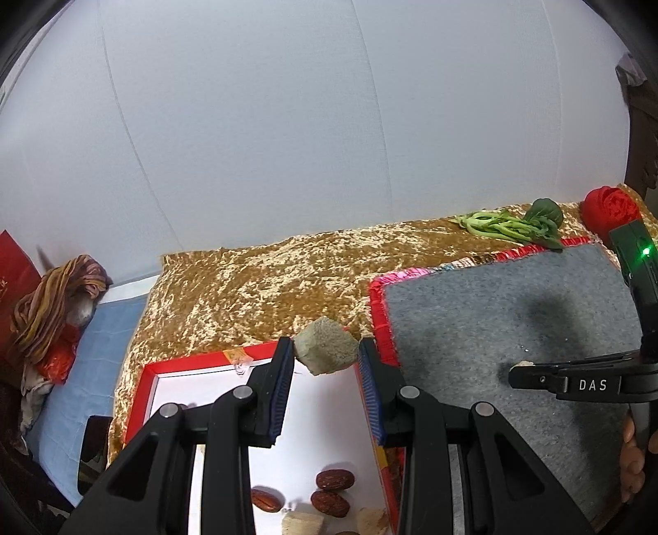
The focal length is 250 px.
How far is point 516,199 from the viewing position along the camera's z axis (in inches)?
14.09

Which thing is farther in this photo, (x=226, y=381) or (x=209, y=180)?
(x=209, y=180)

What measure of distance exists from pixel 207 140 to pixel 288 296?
0.26 m

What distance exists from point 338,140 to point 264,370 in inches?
12.63

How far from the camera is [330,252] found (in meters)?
0.35

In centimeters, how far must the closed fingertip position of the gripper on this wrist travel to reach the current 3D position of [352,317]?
14.3

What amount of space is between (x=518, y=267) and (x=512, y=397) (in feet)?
0.57

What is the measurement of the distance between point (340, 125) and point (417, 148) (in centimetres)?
11.6

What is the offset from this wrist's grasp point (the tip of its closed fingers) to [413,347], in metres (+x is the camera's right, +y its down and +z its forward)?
(0.082, 0.030, 0.092)

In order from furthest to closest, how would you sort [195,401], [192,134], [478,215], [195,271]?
[195,271] → [478,215] → [192,134] → [195,401]

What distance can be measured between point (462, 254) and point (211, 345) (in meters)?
0.34

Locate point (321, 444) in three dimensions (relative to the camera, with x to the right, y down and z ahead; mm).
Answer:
(-4, 137, 178)

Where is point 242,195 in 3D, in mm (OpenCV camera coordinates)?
(-129, -128, 361)

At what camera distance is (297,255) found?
364 millimetres

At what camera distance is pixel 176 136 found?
0.941 ft

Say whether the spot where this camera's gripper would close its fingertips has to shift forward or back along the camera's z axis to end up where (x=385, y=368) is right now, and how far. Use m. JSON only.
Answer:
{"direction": "back", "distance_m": 0.039}

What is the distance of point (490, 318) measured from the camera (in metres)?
0.23

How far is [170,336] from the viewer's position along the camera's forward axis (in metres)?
0.31

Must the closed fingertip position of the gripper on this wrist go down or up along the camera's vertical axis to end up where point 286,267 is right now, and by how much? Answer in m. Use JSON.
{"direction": "up", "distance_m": 0.051}

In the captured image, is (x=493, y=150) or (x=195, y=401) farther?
(x=493, y=150)

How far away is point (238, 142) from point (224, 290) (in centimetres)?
21.4

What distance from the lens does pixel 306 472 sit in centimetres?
16.0

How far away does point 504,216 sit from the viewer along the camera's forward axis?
30.5 centimetres

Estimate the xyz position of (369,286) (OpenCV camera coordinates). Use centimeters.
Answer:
(5.0, 0.9, 29.7)

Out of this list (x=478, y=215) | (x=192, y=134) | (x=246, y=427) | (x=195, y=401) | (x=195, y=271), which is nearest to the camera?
(x=246, y=427)

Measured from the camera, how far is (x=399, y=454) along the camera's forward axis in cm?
15.3

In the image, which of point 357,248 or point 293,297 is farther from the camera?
point 357,248
